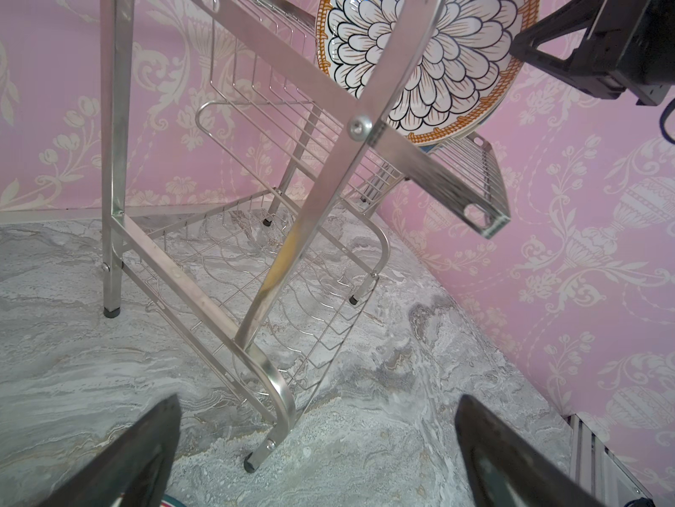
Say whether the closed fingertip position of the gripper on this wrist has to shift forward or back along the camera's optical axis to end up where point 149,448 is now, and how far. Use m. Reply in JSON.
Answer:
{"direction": "back", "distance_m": 0.021}

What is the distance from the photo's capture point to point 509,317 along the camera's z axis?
764mm

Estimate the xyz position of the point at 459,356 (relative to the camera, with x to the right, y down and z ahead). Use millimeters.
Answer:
(253, 203, 622)

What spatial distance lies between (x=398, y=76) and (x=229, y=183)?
0.505m

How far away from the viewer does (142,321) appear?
333 mm

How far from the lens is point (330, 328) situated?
48.5 cm

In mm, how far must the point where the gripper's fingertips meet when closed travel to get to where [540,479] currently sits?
59

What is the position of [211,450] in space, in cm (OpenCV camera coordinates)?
(-13.2, 19.1, 29.0)

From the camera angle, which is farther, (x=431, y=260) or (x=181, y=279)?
(x=431, y=260)

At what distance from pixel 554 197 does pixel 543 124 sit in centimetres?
15.5

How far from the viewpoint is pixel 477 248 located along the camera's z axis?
2.580ft

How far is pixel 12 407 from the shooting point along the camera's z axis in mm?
231

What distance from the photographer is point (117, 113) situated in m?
0.154

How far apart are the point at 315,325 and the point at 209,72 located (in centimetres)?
38.8

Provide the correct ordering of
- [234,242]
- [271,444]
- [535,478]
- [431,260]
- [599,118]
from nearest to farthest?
[535,478] < [271,444] < [234,242] < [599,118] < [431,260]

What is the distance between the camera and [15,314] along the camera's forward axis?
0.270 m

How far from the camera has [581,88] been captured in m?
0.219

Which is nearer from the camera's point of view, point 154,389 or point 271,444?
point 271,444

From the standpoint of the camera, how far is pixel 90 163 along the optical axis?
0.369 meters

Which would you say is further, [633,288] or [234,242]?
[633,288]

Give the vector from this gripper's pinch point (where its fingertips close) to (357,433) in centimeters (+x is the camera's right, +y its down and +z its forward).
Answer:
(3.3, 17.7, 29.4)

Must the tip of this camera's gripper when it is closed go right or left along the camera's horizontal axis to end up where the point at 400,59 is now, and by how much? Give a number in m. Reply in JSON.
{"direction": "right", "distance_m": 0.031}

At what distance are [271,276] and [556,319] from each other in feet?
2.535

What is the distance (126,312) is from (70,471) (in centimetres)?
15.0

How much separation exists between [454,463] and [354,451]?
0.572 feet

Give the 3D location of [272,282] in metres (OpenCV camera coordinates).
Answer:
(-0.042, 0.017, 0.180)

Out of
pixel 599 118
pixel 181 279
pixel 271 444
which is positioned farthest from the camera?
pixel 599 118
